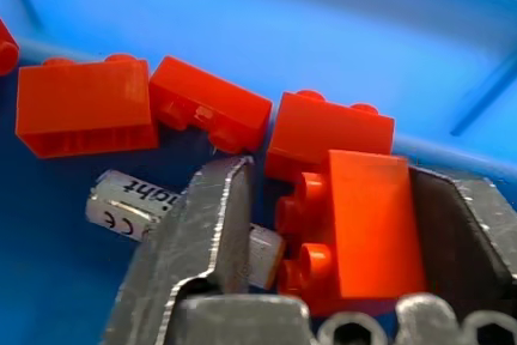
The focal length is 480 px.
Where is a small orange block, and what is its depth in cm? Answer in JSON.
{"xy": [77, 108], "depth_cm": 11.7}
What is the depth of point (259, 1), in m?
0.108
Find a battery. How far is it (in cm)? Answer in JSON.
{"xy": [125, 204], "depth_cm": 11.2}
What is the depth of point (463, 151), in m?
0.145
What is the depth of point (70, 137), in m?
0.121
